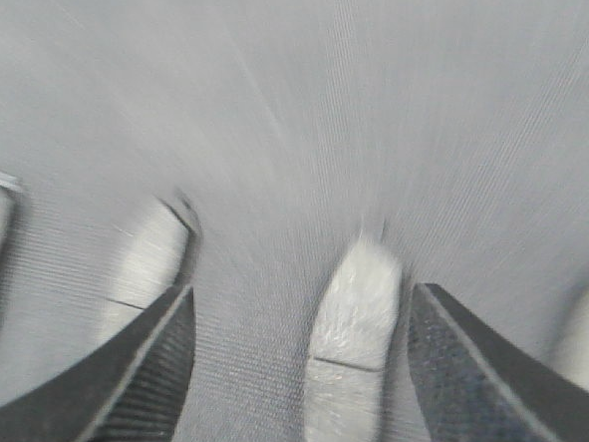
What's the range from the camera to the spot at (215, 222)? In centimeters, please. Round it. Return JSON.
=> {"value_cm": 26}
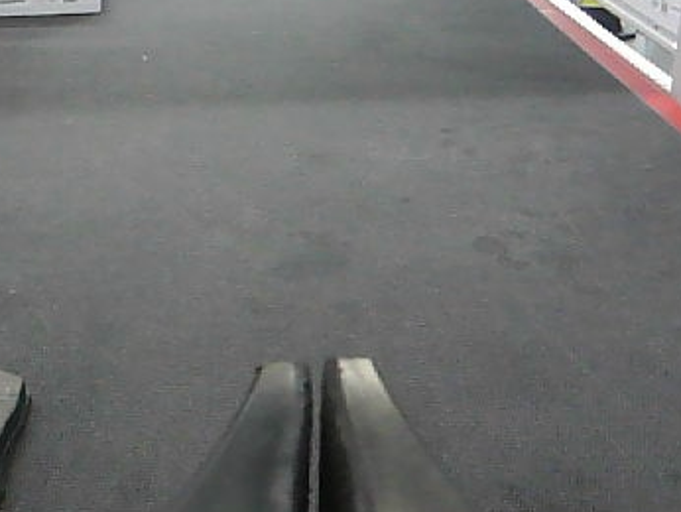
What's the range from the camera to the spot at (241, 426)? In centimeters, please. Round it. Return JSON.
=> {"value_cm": 11}
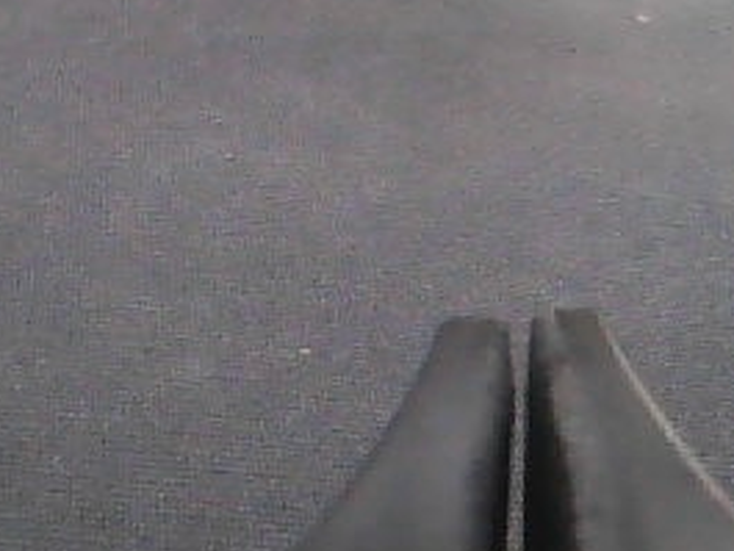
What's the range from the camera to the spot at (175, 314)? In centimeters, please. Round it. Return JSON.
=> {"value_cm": 41}
